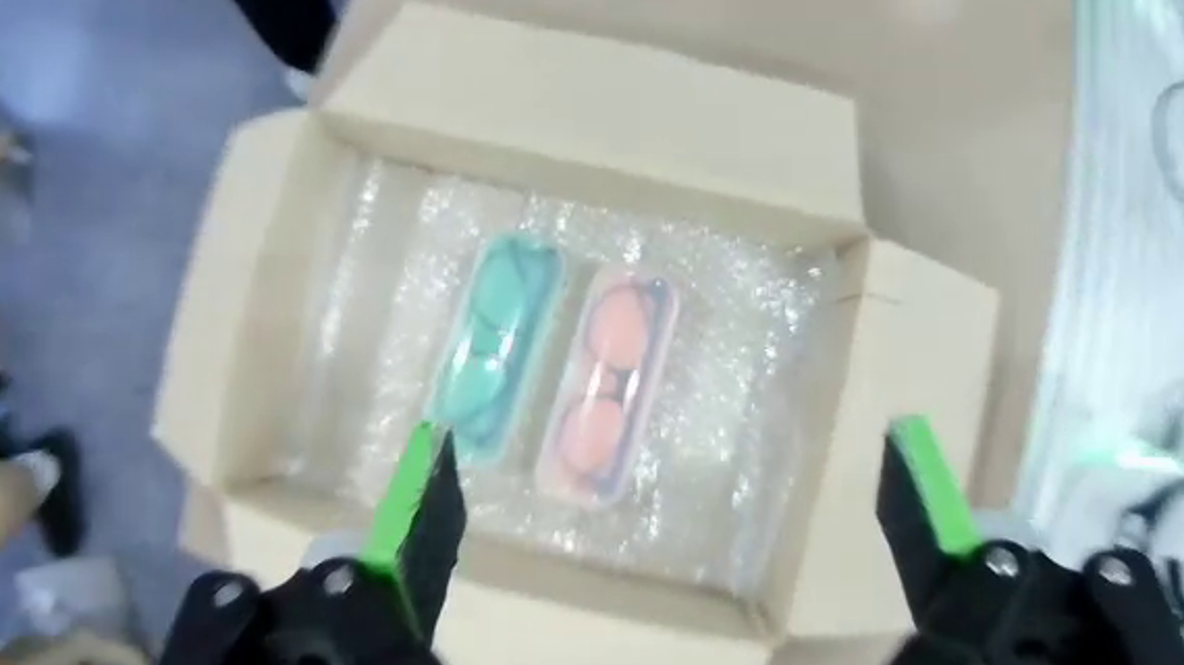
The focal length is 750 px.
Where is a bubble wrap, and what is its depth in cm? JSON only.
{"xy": [696, 516], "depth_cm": 48.3}
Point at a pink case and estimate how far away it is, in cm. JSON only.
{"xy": [628, 318], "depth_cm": 51.7}
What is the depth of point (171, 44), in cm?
147.7
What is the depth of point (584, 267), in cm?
52.3
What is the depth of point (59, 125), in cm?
142.1
